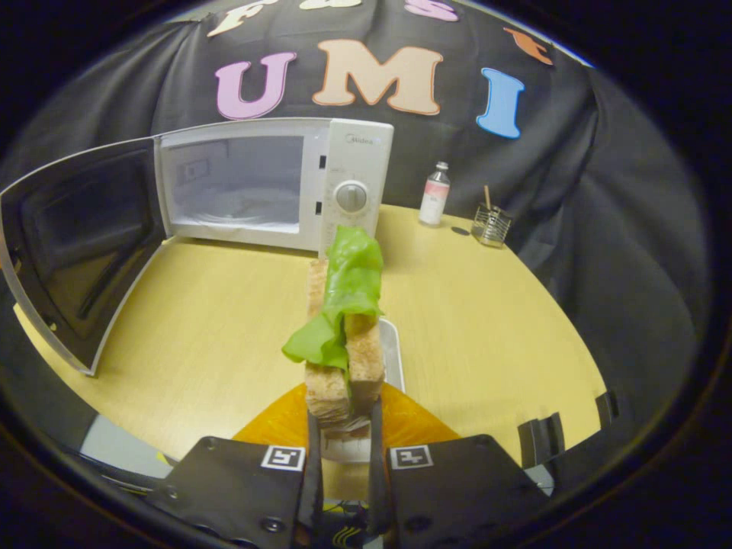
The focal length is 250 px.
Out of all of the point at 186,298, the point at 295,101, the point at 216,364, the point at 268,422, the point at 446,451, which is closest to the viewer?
the point at 446,451

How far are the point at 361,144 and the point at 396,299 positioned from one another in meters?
0.248

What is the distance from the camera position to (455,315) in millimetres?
339

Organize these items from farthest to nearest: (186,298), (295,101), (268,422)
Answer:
(295,101)
(186,298)
(268,422)

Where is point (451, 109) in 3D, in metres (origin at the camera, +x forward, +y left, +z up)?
(0.515, -0.258, 0.536)

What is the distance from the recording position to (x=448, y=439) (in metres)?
0.071

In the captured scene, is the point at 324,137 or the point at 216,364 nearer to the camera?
the point at 216,364

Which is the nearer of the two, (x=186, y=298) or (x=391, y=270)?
(x=186, y=298)

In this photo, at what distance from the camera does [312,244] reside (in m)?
0.400

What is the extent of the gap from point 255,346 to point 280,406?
6.53 inches

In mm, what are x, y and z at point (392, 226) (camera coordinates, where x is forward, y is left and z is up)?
(583, -65, 132)

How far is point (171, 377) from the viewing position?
0.173 m

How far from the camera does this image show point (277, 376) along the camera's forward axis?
0.214 meters

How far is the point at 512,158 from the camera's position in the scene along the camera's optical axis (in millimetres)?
596

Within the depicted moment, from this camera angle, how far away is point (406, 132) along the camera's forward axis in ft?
1.915

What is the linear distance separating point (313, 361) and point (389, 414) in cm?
4.5

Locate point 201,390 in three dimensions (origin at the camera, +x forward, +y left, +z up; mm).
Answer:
(174, 160, -131)

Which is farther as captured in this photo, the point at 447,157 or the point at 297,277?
the point at 447,157

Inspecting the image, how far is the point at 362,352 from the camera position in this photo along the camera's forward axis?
9.9cm

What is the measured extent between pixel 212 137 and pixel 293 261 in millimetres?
274

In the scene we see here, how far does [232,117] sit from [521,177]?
0.961 m

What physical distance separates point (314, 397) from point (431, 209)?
607mm

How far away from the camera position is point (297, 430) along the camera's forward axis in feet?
0.255
